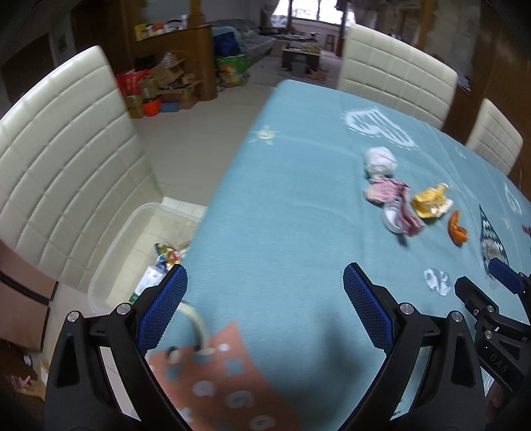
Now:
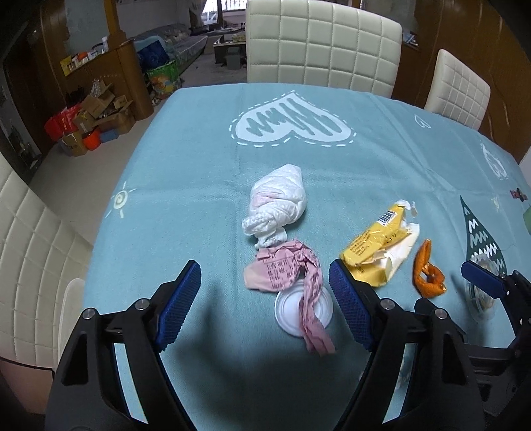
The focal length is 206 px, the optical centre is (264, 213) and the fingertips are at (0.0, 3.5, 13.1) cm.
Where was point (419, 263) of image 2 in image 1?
[452, 219]
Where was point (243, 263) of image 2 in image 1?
[362, 186]
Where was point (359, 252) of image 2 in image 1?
[422, 197]
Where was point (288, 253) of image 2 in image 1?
[392, 184]
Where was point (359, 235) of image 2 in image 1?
[421, 191]
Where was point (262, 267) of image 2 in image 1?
[378, 187]
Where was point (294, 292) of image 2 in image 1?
[392, 206]
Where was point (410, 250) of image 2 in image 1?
[447, 211]
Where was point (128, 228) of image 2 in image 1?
[277, 152]
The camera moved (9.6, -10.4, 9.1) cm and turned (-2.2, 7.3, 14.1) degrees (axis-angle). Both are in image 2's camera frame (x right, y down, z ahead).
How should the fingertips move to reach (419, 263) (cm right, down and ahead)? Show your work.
In image 1: (452, 219)
Lens distortion: too large to triangulate
Depth by eye ≈ 14.0 cm
Right of the camera ≈ 13.8 cm
Down from the camera ≈ 4.5 cm
Offset = (right, down, depth) - fingertips = (13.8, 4.5, 14.0) - (0.0, 3.5, 13.1) = (13.8, 1.0, 0.9) cm
Between the fingers? no
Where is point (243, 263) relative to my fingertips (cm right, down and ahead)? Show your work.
In image 1: (362, 186)
Lens distortion: small
Corrected for the turn = (362, 186) rotated by (2.2, -7.3, -14.1) degrees = (322, 160)
Shift in y = 160 - 263 = -103 px
Pixels from centre = 160 - 213 = -53 px
Depth = (focal length · move down - pixels from centre · move ahead) / shift = (206 · (-10.4) - (-53) · 9.1) / (-103) = (-2142.4 - (-482.3)) / (-103) = -1660.1 / (-103) = 16.1 cm
Right of the camera = (x - centre x) · depth / focal length = (243 - 264) · 16.1 / 206 = -1.6 cm
Down from the camera = (y - centre y) · depth / focal length = (263 - 213) · 16.1 / 206 = 3.9 cm
Offset = (right, down, depth) - fingertips = (-1.6, 3.9, 16.1) - (0.0, 3.5, 13.1) = (-1.6, 0.4, 3.0) cm
Between the fingers? no
